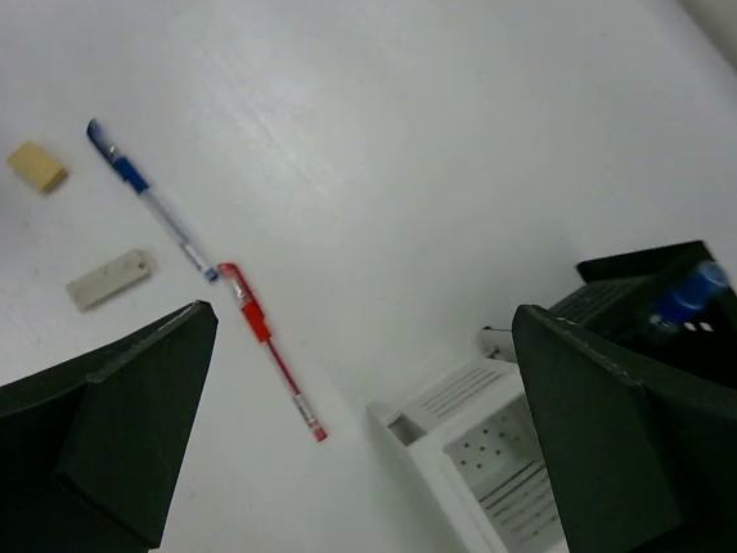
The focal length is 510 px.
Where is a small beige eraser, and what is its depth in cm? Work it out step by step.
Position in the image: (44, 172)
Edges: (16, 149), (58, 184)
Size in the image = √((58 − 16)² + (184 − 149)²) = 55 px
Real size ≈ 3.8 cm
Depth = focal length × real size / size in the image = 510 × 3.8 / 55 = 35.2 cm
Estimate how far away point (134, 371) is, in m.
0.100
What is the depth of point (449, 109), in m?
0.431
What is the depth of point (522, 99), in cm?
44.3
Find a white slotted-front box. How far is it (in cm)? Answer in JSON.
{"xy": [489, 491], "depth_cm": 35.5}
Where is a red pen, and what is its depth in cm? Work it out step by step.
Position in the image: (229, 270)
Edges: (226, 263), (322, 439)
Size in the image = √((322 − 226)² + (439 − 263)²) = 200 px
Real size ≈ 14.8 cm
Depth = focal length × real size / size in the image = 510 × 14.8 / 200 = 37.7 cm
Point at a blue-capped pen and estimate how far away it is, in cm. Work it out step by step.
Position in the image: (117, 161)
Edges: (89, 125), (216, 281)
Size in the image = √((216 − 89)² + (281 − 125)²) = 201 px
Real size ≈ 15.1 cm
Depth = focal length × real size / size in the image = 510 × 15.1 / 201 = 38.3 cm
